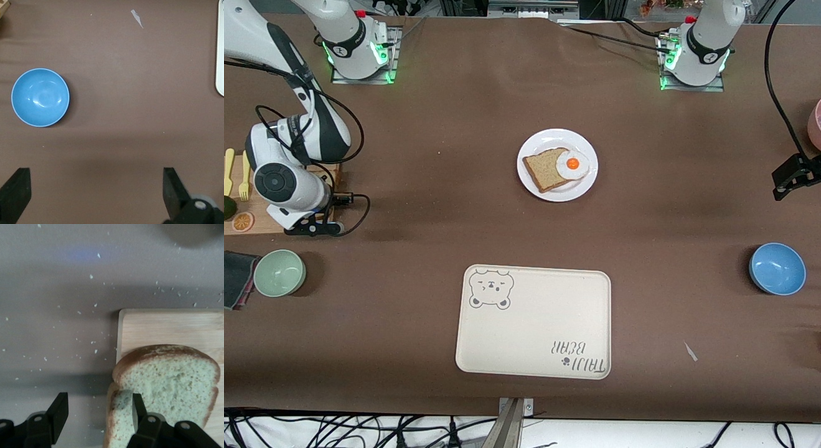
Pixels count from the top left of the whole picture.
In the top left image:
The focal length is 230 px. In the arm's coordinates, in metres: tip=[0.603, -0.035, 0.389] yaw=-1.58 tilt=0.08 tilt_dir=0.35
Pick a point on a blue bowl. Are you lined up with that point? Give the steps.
Blue bowl: at (39, 96)
Spot straight below the gripper: (112, 111)
Offset right in the image ≈ -0.178 m
Offset up in the image ≈ 0.039 m
Image right, in the arm's axes = (cos(yaw), sin(yaw)) = (cos(-1.58), sin(-1.58)) = (-0.009, -1.000)
Image up, in the arm's axes = (-sin(yaw), cos(yaw)) = (1.000, -0.009)
Move = offset right × image right + offset up × image up = -0.178 × (-0.009, -1.000) + 0.039 × (1.000, -0.009) = (0.041, 0.178) m
New position = tip + move = (0.603, -0.035) + (0.041, 0.178) = (0.644, 0.143) m
Length of the move = √(0.041² + 0.178²) = 0.183 m
Lined up (within 0.02 m)? 0.183 ≥ 0.02, so no
